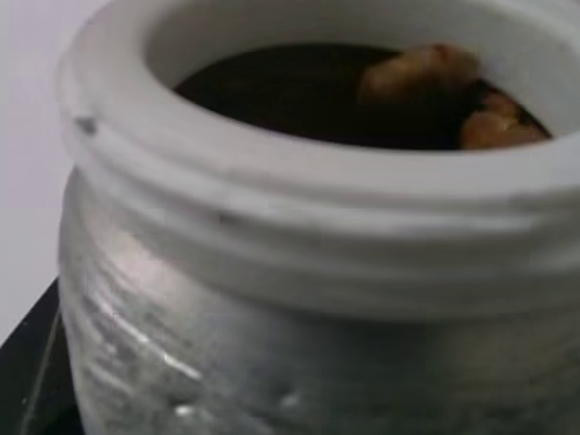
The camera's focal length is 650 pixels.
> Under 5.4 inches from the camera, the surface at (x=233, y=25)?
yes
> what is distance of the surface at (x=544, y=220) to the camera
2.3 inches
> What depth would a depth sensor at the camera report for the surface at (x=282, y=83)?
2.7 inches
